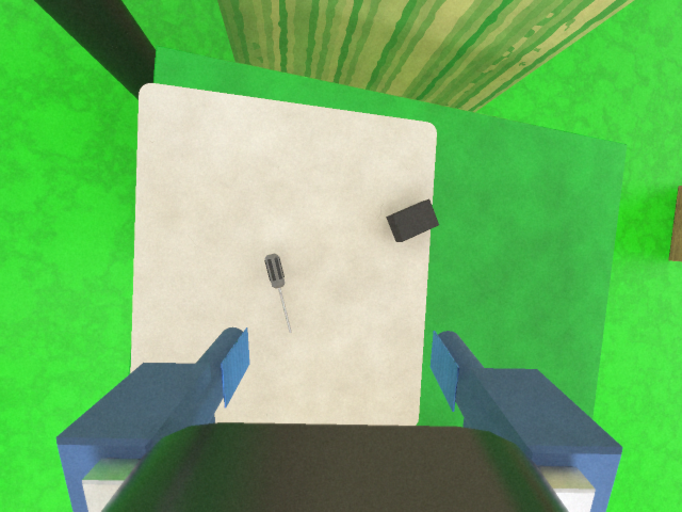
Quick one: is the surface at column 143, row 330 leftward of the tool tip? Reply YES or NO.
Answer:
YES
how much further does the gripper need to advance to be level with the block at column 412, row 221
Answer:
The block at column 412, row 221 is 24.4 centimetres ahead.
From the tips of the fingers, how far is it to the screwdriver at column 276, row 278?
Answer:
It measures 22.5 centimetres.
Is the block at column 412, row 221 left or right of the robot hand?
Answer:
From what I can see, right.
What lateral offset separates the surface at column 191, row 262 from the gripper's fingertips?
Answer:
It's 17.7 centimetres left.
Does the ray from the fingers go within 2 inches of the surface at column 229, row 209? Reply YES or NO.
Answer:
NO
